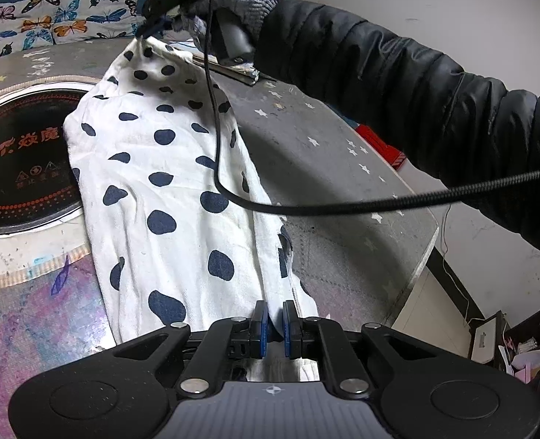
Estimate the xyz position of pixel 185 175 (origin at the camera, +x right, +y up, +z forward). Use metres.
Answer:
(-0.074, 0.039, 0.232)

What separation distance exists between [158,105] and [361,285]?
0.310 metres

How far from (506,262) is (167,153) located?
6.727 feet

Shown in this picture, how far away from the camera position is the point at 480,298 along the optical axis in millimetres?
1516

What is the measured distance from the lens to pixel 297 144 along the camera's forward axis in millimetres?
410

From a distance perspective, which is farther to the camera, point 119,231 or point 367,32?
point 367,32

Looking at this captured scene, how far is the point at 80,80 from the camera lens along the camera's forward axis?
28.7 centimetres

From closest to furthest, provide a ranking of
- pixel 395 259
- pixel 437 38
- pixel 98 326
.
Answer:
1. pixel 98 326
2. pixel 395 259
3. pixel 437 38

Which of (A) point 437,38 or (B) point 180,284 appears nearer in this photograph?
(B) point 180,284

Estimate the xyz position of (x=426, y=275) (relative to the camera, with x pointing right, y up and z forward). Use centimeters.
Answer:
(113.2, -38.6, 171.1)

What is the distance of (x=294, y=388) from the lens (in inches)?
2.19

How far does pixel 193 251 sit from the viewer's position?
0.609 ft

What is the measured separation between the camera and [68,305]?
133 mm

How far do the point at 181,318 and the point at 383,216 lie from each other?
33.5 centimetres

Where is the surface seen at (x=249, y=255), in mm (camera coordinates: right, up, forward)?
(-15, -26, 196)

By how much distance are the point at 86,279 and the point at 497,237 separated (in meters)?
2.038

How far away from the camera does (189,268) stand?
17.6 centimetres

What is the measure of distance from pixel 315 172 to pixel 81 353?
34.1 cm

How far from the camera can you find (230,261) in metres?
0.187

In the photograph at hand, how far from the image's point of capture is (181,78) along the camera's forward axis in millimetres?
336

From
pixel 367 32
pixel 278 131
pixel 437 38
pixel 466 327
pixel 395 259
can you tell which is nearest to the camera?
pixel 367 32

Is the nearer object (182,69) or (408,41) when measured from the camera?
(408,41)

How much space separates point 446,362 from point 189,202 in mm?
199
